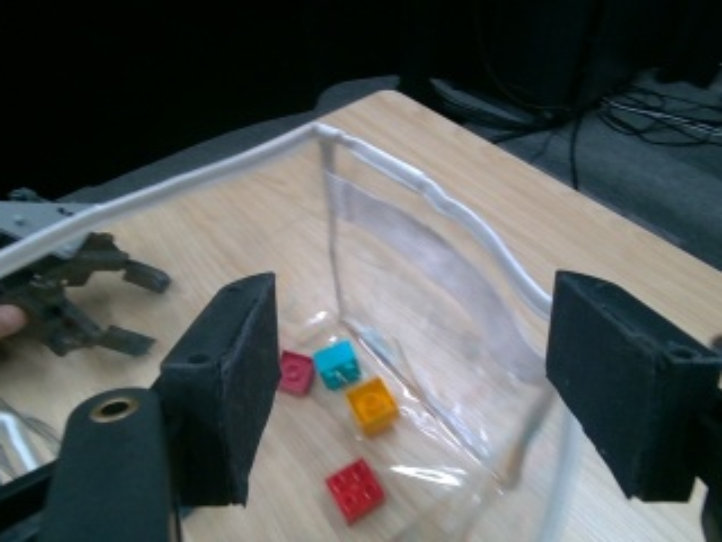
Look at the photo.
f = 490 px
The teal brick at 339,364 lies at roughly 383 millimeters from the camera.
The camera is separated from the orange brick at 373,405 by 370 millimeters.
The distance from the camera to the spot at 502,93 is 1785 millimeters.
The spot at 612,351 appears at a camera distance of 78 millimeters.
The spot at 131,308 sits 472 millimeters from the camera.
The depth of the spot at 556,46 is 1549 millimeters.
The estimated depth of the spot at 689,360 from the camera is 66 millimeters.
